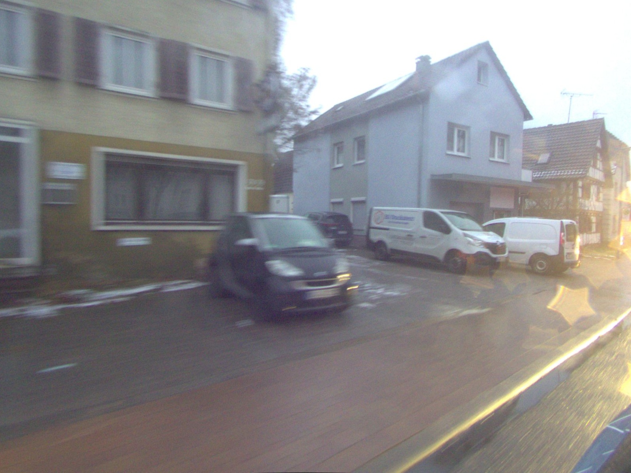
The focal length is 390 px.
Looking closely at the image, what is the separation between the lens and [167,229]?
8.58 meters

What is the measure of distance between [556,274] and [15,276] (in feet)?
45.5

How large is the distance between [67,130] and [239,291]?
15.4 ft

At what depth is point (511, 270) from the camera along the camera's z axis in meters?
12.8

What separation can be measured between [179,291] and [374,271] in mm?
5816

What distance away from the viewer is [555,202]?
26.3 metres

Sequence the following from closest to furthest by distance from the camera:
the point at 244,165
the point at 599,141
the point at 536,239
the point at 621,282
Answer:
the point at 244,165
the point at 621,282
the point at 536,239
the point at 599,141

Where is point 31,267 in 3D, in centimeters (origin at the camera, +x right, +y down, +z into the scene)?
(-503, 52, 680)

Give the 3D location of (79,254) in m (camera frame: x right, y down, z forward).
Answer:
(-4.68, 0.34, 7.64)

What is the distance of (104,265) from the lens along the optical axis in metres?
7.85

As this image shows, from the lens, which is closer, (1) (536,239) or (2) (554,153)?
(1) (536,239)

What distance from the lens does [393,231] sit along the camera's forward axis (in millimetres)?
13989

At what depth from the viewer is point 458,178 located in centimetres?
1654

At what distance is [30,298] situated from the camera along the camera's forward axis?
5.65m

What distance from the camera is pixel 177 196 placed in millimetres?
9006

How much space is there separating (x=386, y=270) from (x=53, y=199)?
831 centimetres

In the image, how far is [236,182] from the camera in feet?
31.5

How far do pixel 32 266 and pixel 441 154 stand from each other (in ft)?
46.5

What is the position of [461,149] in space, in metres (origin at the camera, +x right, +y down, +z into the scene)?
(6.20, -3.54, 16.79)

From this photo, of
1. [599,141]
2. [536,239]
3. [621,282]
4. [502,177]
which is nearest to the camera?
[621,282]

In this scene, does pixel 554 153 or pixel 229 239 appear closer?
pixel 229 239

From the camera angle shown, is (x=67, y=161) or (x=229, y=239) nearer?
(x=229, y=239)

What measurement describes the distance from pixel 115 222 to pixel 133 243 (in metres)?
0.57
